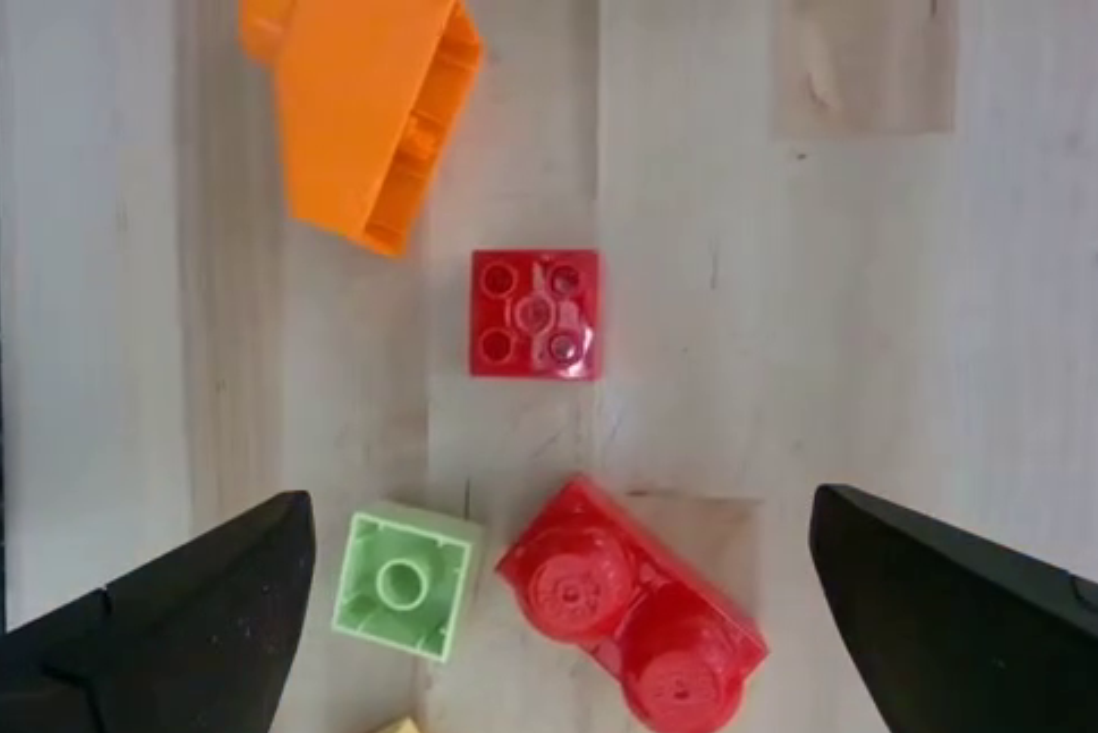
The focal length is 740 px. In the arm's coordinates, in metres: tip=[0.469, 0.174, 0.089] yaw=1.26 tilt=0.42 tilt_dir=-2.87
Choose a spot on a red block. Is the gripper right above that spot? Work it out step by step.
Red block: at (618, 600)
Going straight down, the gripper lands at: (632, 470)
Error right in the image ≈ 0.000 m
Error up in the image ≈ -0.026 m
Image right, in the arm's axes = (cos(yaw), sin(yaw)) = (cos(1.26), sin(1.26)) = (0.306, 0.952)
Image up, in the arm's axes = (-sin(yaw), cos(yaw)) = (-0.952, 0.306)
Move = error right × image right + error up × image up = 0.000 × (0.306, 0.952) + (-0.026) × (-0.952, 0.306) = (0.025, -0.008) m
Goal = tip + move = (0.469, 0.174) + (0.025, -0.008) = (0.494, 0.166) m
Distance to move = √(0.025² + (-0.008)²) = 0.026 m
Lined up (within 0.02 m)? 0.026 ≥ 0.02, so no
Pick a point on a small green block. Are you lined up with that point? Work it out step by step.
Small green block: at (411, 545)
Going straight down, the gripper lands at: (632, 470)
Error right in the image ≈ -0.053 m
Error up in the image ≈ -0.018 m
Image right, in the arm's axes = (cos(yaw), sin(yaw)) = (cos(1.26), sin(1.26)) = (0.306, 0.952)
Image up, in the arm's axes = (-sin(yaw), cos(yaw)) = (-0.952, 0.306)
Move = error right × image right + error up × image up = -0.053 × (0.306, 0.952) + (-0.018) × (-0.952, 0.306) = (0.001, -0.056) m
Goal = tip + move = (0.469, 0.174) + (0.001, -0.056) = (0.470, 0.118) m
Distance to move = √(0.001² + (-0.056)²) = 0.056 m
Lined up (within 0.02 m)? 0.056 ≥ 0.02, so no
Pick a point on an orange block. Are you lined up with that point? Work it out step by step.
Orange block: at (370, 60)
Going straight down, the gripper lands at: (632, 470)
Error right in the image ≈ -0.058 m
Error up in the image ≈ 0.098 m
Image right, in the arm's axes = (cos(yaw), sin(yaw)) = (cos(1.26), sin(1.26)) = (0.306, 0.952)
Image up, in the arm's axes = (-sin(yaw), cos(yaw)) = (-0.952, 0.306)
Move = error right × image right + error up × image up = -0.058 × (0.306, 0.952) + 0.098 × (-0.952, 0.306) = (-0.111, -0.025) m
Goal = tip + move = (0.469, 0.174) + (-0.111, -0.025) = (0.358, 0.149) m
Distance to move = √((-0.111)² + (-0.025)²) = 0.114 m
Lined up (within 0.02 m)? 0.114 ≥ 0.02, so no
